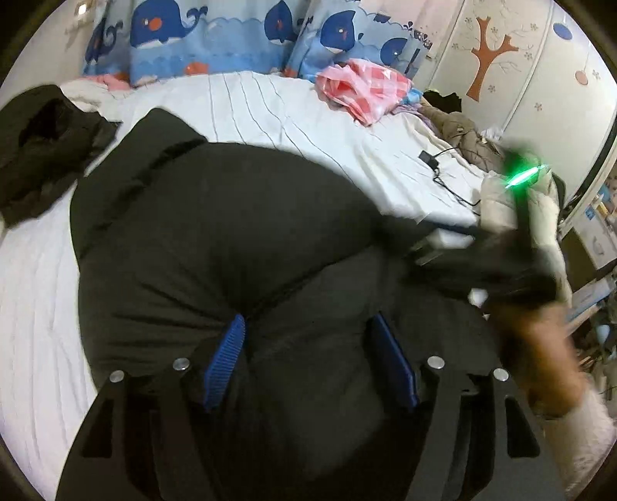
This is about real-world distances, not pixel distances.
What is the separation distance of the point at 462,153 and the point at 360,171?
609mm

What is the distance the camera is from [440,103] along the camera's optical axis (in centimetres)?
112.9

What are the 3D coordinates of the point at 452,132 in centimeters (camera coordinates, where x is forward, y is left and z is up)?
(73.2, -58.7, 50.5)

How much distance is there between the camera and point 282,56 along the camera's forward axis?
78.5 cm

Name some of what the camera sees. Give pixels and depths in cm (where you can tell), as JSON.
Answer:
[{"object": "whale pillows", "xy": [201, 34]}, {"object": "white bed sheet", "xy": [269, 115], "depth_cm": 57.8}]

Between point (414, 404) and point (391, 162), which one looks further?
point (391, 162)

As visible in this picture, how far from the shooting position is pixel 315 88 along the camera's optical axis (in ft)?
2.481

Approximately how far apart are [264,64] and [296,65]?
147 millimetres

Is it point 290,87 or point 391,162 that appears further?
point 290,87

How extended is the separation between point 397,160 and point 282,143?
0.314 meters

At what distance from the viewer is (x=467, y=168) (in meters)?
0.680

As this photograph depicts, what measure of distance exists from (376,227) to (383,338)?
6.8 centimetres

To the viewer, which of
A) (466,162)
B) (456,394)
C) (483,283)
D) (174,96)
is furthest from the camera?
(466,162)

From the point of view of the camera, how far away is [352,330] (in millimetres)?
107

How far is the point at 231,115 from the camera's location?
0.535m

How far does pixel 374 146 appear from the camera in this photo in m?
0.601

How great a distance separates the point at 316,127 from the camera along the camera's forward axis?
0.594 m

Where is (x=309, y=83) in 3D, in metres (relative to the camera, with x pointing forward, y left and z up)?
(0.763, -0.009, 0.690)
